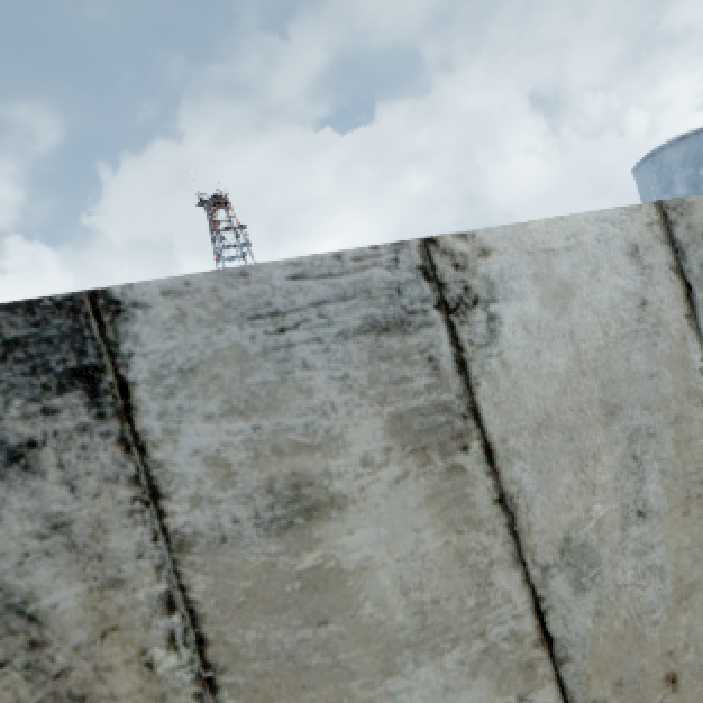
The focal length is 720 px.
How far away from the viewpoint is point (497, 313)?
2.82 m

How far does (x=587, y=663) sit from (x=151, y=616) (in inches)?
64.0

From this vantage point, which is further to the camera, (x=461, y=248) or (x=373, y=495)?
(x=461, y=248)

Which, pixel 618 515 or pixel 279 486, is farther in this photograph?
pixel 618 515

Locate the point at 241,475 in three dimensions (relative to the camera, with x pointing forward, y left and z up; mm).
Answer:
(2258, 353, -405)

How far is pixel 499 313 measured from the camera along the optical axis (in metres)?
2.83

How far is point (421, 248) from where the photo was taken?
276cm

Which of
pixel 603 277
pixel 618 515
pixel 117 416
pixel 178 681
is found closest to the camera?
pixel 178 681

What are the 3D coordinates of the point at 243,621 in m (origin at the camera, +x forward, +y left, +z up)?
(2.12, 0.34, -0.84)

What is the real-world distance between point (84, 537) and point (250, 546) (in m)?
0.50

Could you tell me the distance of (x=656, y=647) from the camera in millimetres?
2685

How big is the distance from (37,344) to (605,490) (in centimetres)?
211

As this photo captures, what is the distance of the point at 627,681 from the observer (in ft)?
8.50

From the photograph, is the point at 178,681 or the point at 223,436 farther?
the point at 223,436

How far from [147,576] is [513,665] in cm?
133

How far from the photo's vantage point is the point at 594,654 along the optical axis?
257 cm

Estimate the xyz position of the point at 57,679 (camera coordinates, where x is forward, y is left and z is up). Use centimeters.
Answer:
(188, 83, -92)

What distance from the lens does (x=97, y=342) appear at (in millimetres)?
2211

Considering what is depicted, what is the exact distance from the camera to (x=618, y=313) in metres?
3.06

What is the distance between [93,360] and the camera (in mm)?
2190

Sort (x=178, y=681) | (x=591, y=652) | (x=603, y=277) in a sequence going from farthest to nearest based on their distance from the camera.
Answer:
1. (x=603, y=277)
2. (x=591, y=652)
3. (x=178, y=681)

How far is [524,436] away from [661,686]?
3.74ft

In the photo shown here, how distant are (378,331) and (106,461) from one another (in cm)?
103
